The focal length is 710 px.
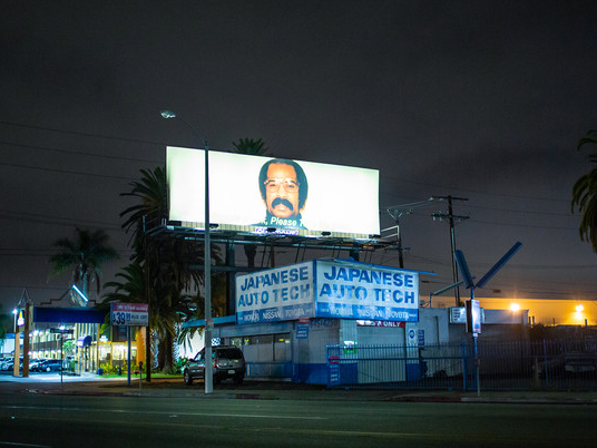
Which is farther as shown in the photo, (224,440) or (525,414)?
(525,414)

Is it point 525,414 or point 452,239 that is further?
point 452,239

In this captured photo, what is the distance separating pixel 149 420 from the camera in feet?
53.1

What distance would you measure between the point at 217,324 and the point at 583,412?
29.2 m

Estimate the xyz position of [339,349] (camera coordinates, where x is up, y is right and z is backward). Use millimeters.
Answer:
(-5671, 1835, -32202)

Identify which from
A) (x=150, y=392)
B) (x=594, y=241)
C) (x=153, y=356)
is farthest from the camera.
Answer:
(x=153, y=356)

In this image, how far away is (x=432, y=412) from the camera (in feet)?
58.1

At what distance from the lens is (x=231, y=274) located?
4788cm

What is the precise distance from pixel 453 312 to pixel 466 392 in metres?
15.6

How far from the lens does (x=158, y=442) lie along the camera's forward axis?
11853mm

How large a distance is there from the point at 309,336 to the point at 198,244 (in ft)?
70.9

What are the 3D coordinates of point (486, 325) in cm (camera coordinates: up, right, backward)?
(-665, 1224, -4657)

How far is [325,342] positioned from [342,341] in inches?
43.4

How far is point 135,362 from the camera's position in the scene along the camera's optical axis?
62.4m

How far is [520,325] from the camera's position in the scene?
46946 mm

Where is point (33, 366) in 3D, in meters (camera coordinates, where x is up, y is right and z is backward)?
(-13.94, -25.96, -69.47)

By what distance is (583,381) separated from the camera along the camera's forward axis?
26633 mm

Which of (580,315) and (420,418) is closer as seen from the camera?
(420,418)

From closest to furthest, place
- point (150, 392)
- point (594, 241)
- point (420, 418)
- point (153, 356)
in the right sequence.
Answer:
point (420, 418) < point (150, 392) < point (594, 241) < point (153, 356)

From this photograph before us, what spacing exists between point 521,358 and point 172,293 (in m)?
32.3

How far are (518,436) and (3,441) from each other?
882cm

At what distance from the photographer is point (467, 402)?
22827 millimetres

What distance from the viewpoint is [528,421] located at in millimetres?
14458
